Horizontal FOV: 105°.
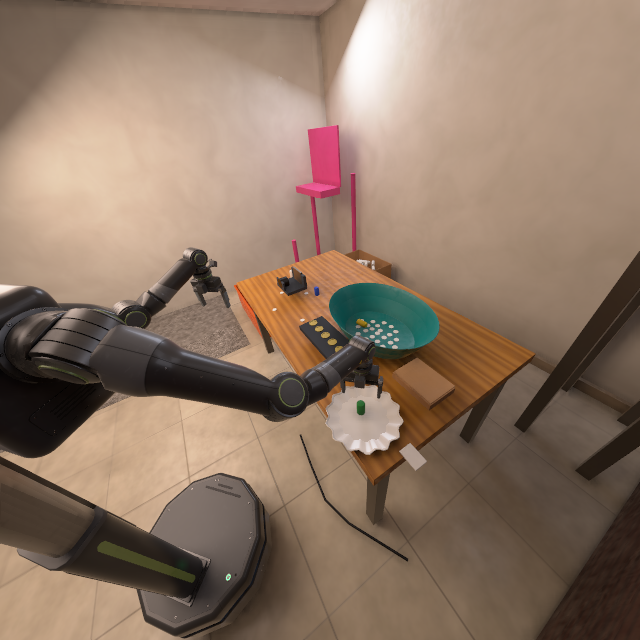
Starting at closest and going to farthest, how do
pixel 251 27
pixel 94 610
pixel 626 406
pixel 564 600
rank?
pixel 564 600 < pixel 94 610 < pixel 626 406 < pixel 251 27

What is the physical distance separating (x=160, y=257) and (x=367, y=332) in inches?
101.82

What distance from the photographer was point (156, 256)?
2.688m

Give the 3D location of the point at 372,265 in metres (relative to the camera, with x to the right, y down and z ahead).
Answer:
(0.597, -0.620, 2.788)

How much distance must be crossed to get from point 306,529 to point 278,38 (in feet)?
12.843

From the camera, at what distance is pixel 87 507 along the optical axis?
1.924 feet

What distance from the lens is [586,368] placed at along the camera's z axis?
1542 mm

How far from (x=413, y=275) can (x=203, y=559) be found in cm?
264.7

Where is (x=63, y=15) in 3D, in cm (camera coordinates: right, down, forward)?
(-179.3, -212.9, 171.3)

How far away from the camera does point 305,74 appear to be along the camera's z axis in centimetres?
257.3

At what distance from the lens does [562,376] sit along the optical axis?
1206 millimetres

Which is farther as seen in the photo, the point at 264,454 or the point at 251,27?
the point at 251,27

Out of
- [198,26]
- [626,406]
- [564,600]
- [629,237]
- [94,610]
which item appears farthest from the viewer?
[198,26]

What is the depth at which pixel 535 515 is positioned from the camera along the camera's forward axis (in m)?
1.203

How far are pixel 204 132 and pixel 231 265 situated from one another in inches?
53.56

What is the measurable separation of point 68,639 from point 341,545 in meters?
1.215

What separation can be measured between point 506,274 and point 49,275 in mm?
3994

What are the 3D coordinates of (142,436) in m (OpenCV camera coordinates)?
(-1.274, 0.836, 1.759)

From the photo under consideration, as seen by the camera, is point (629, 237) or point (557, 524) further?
point (629, 237)

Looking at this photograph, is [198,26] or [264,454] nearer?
[264,454]

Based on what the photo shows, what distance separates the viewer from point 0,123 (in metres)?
1.795

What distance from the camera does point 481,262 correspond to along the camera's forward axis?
1962 millimetres

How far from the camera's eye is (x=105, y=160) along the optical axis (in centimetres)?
214.9
